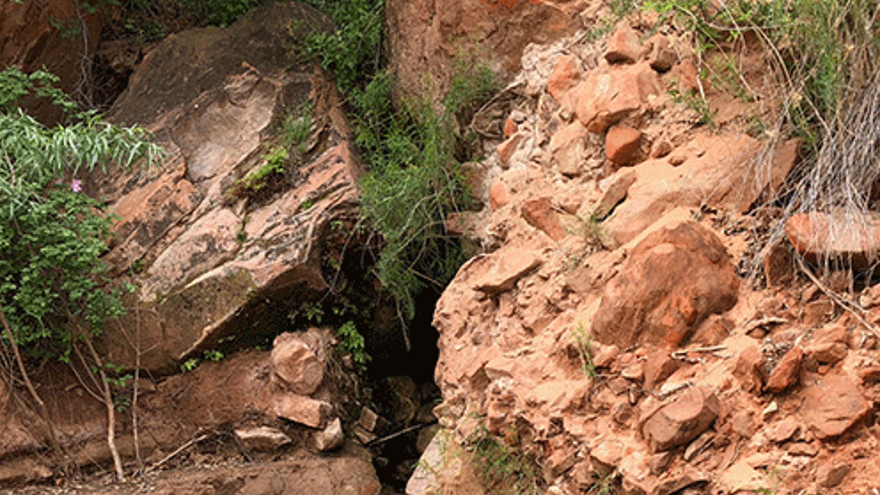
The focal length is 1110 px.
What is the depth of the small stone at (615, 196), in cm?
537.5
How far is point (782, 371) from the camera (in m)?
4.281
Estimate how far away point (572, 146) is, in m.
5.812
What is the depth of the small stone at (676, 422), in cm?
440.2
